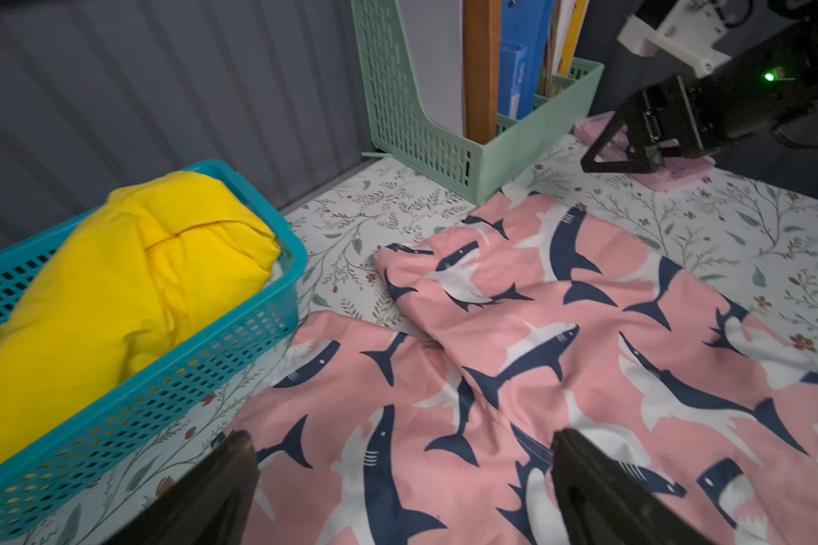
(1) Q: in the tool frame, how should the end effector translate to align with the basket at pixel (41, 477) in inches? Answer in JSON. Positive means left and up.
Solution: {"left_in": 10.6, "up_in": -5.7}
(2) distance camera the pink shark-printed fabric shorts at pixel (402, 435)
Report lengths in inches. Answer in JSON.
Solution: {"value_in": 10.8}
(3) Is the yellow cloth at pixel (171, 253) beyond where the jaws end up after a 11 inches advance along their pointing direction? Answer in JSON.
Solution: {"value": false}
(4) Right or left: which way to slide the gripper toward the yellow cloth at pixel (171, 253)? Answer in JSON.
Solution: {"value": "left"}
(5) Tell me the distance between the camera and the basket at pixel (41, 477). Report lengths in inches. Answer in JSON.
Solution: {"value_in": 9.0}
